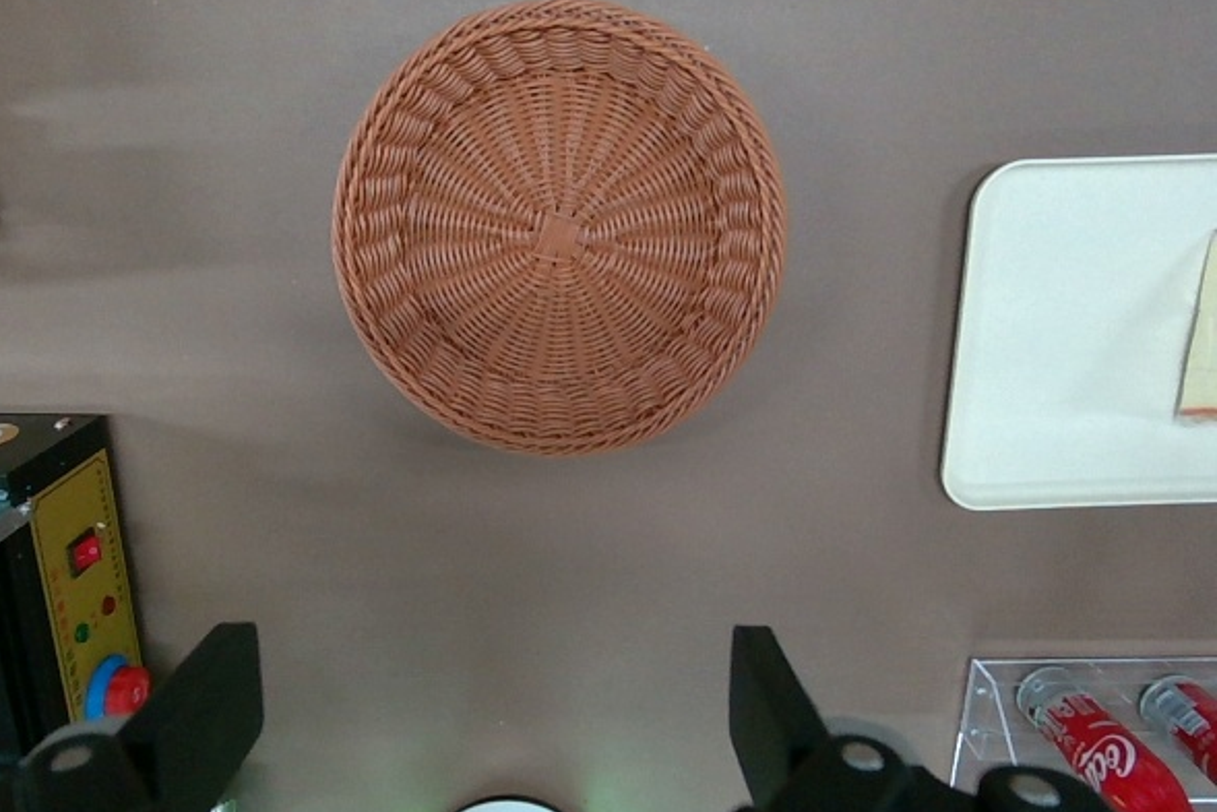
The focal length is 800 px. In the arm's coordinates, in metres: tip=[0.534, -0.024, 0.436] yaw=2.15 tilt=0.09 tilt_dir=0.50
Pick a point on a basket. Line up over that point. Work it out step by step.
Basket: pixel (560, 217)
Going straight down, the gripper lands at: (544, 301)
Offset right in the image ≈ 0.012 m
Offset up in the image ≈ 0.059 m
Image right, in the arm's axes = (cos(yaw), sin(yaw)) = (cos(2.15), sin(2.15)) = (-0.547, 0.837)
Image up, in the arm's axes = (-sin(yaw), cos(yaw)) = (-0.837, -0.547)
Move = offset right × image right + offset up × image up = 0.012 × (-0.547, 0.837) + 0.059 × (-0.837, -0.547) = (-0.056, -0.022) m
Goal = tip + move = (0.534, -0.024) + (-0.056, -0.022) = (0.478, -0.046) m
Length of the move = √((-0.056)² + (-0.022)²) = 0.060 m
Already lined up (within 0.02 m)? 0.060 ≥ 0.02, so no
